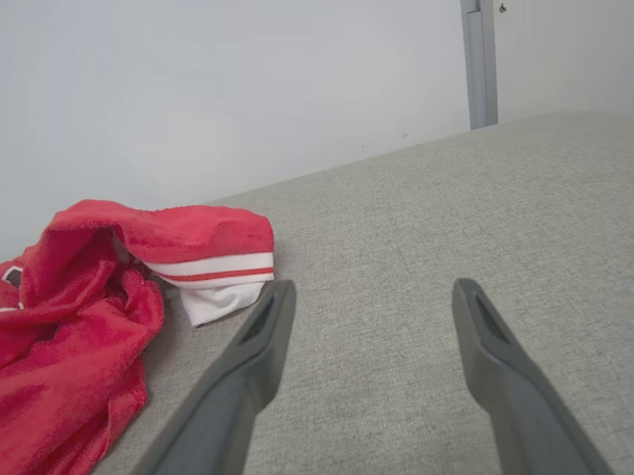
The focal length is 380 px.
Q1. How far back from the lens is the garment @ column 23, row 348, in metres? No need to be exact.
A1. The depth is 0.19 metres.

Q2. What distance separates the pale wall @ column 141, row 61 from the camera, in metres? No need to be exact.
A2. It's roughly 0.48 metres from the lens.

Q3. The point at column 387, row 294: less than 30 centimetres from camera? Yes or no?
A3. yes

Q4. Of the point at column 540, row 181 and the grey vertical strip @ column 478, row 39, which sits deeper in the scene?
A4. The grey vertical strip @ column 478, row 39, by depth.

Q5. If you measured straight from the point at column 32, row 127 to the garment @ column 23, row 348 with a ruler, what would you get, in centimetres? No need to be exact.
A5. Close to 44 centimetres.

